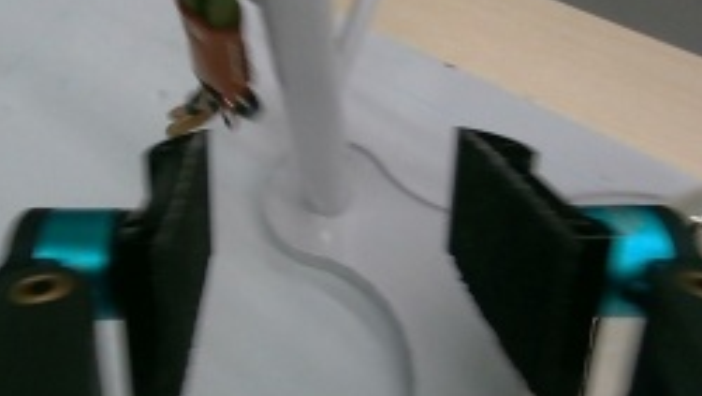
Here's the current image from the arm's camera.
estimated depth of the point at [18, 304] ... 6.0 centimeters.
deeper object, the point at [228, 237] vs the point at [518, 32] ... The point at [518, 32].
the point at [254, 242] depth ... 27.6 centimeters.
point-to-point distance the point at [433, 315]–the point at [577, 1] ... 105.2 centimeters.
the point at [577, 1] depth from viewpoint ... 114.4 centimeters.
